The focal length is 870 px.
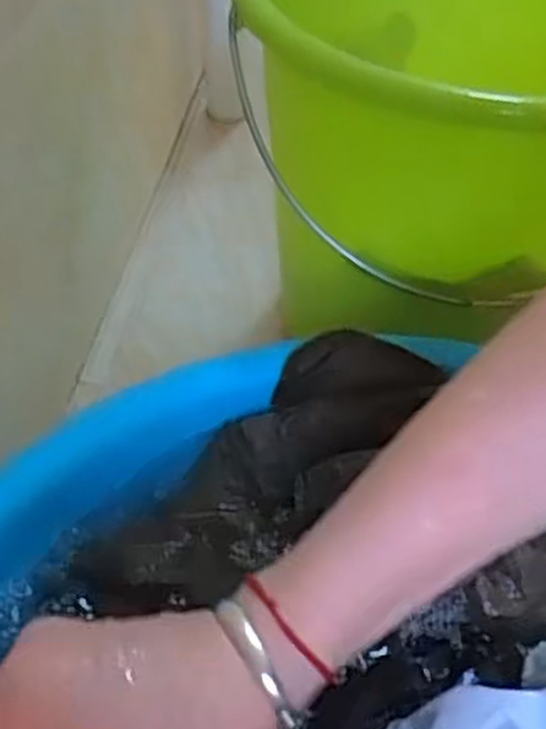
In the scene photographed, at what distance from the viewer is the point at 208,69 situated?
1.017 m

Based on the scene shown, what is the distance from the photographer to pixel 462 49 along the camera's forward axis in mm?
729

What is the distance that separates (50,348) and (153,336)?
0.164 meters

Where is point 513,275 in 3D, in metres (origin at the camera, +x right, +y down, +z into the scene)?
(0.152, -0.056, 0.539)

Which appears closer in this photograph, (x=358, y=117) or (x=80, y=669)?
(x=80, y=669)

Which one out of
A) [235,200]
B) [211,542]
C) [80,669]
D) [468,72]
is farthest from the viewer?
[235,200]

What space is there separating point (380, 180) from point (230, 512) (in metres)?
0.198

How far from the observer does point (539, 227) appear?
51.8 centimetres

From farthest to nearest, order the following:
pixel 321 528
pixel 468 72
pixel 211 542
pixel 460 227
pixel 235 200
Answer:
pixel 235 200 → pixel 468 72 → pixel 460 227 → pixel 211 542 → pixel 321 528

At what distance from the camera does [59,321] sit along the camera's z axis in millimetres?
585

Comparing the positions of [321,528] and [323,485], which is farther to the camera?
[323,485]

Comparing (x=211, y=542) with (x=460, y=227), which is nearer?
(x=211, y=542)

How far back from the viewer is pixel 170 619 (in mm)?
314

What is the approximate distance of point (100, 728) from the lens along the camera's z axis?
280 millimetres

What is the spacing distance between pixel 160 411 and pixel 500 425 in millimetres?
217

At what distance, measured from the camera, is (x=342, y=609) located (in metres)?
0.297

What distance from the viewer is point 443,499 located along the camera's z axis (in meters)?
0.296

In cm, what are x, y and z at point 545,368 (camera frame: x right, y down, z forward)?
(9.4, 0.1, 29.6)

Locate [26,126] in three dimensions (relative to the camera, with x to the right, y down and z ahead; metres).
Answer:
(-0.156, -0.151, 0.557)

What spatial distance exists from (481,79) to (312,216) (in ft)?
1.096

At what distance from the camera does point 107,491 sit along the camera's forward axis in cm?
46.1

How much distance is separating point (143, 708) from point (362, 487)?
10.4 centimetres

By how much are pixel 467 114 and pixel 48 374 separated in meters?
0.304
